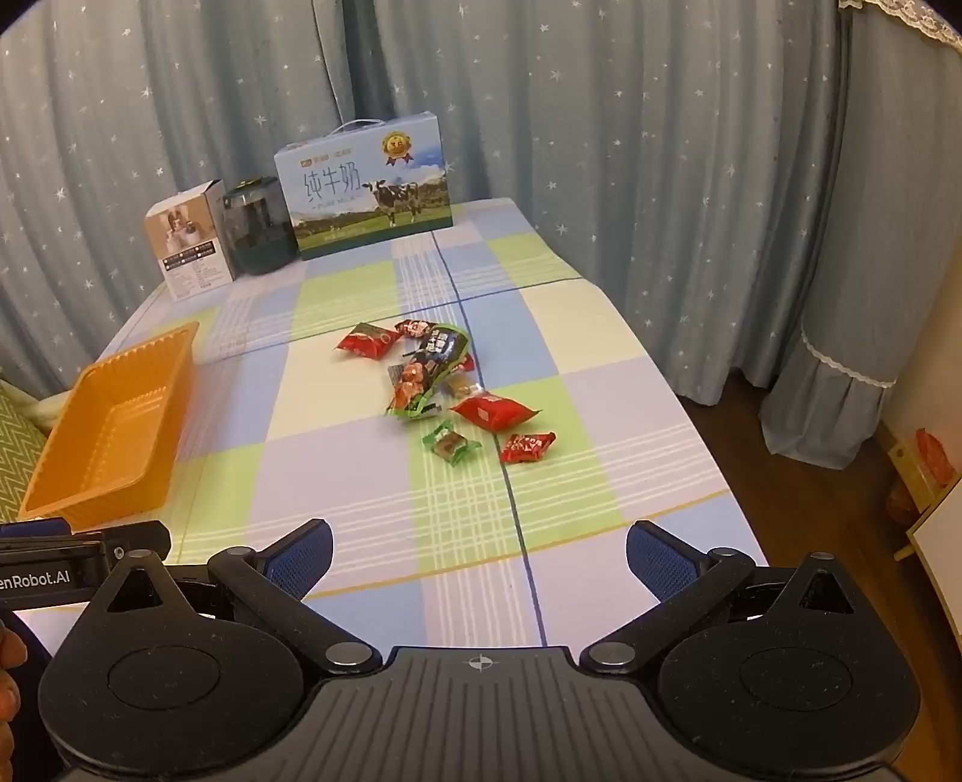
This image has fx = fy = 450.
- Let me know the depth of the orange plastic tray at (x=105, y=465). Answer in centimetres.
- 40.8 cm
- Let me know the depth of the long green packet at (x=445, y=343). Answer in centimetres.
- 42.5 cm
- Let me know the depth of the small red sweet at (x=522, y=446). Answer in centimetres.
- 35.5 cm
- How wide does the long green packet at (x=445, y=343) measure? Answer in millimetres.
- 34 mm
